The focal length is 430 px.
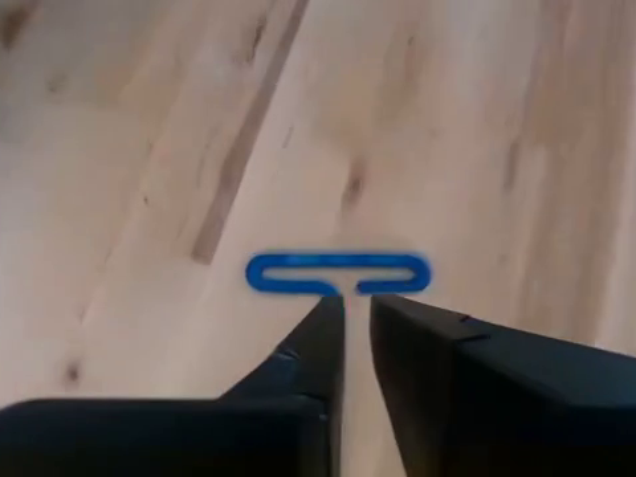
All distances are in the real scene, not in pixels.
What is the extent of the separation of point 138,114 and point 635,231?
0.24m

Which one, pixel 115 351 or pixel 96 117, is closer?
pixel 115 351

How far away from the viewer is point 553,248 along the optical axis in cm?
19.2

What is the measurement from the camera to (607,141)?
206 millimetres

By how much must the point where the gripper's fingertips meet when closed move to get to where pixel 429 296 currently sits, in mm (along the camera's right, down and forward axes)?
(37, 5, 76)

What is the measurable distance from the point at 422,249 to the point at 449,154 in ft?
0.16

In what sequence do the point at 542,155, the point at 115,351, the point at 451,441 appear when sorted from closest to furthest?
the point at 451,441 < the point at 115,351 < the point at 542,155

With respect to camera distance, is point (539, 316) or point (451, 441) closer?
point (451, 441)

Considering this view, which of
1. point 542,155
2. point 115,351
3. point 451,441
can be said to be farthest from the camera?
point 542,155

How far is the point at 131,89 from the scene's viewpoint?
0.685ft

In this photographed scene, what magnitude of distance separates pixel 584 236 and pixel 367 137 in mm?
110

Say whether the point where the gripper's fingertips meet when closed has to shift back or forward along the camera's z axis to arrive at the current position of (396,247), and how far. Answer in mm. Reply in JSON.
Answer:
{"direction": "forward", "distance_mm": 82}

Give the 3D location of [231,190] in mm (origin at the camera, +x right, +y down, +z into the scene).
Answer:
(-40, -22, 197)

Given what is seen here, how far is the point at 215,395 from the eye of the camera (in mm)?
173

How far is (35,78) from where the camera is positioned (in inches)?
8.24

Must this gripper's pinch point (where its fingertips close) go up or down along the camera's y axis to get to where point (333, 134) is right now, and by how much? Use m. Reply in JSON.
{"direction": "up", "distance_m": 0.070}

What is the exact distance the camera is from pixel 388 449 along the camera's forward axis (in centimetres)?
17.0

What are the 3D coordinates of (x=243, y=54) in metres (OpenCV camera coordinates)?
(-0.037, -0.092, 0.215)

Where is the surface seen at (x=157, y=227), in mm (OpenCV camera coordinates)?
(-72, -5, 191)

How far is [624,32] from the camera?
0.22 meters

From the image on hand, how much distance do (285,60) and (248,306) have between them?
123 mm

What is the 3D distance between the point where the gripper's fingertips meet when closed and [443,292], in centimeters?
8.8

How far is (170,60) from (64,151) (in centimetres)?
6.7

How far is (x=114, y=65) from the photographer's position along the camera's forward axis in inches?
8.34

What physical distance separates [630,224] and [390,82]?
0.13 m

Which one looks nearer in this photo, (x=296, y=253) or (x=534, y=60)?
(x=296, y=253)

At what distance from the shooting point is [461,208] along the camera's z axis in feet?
0.64
